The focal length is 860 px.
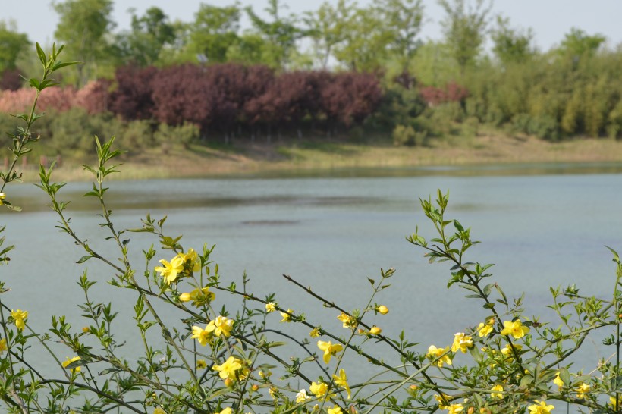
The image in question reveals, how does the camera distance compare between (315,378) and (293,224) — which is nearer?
(315,378)

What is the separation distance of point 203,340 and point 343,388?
0.47 meters

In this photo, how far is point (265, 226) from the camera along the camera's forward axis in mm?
13586

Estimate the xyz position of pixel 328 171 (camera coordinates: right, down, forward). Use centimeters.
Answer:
(59, -121, 2950)

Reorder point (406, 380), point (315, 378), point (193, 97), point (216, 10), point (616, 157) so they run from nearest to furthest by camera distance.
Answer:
1. point (406, 380)
2. point (315, 378)
3. point (193, 97)
4. point (616, 157)
5. point (216, 10)

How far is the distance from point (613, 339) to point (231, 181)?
22750mm

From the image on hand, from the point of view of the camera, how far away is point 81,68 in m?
44.0

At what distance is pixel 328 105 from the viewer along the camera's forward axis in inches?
1447

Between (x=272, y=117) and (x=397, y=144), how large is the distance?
555cm

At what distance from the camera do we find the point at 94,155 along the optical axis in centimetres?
2950

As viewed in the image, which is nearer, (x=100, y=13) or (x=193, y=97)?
(x=193, y=97)

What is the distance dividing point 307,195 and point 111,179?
9346 mm

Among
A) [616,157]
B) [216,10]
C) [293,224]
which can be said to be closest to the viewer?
[293,224]

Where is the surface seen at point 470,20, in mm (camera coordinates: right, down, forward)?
(9208, -10783, 49625)

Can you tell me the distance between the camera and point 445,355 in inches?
88.9

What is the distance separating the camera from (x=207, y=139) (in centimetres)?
3450

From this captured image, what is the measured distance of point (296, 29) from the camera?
163 feet

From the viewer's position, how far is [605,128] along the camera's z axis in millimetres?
41156

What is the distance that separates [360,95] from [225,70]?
5864 millimetres

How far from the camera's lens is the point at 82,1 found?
138 feet

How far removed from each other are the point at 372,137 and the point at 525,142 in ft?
23.2

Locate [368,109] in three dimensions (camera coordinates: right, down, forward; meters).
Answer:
(2.47, -4.21, 37.12)

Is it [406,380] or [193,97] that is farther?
[193,97]
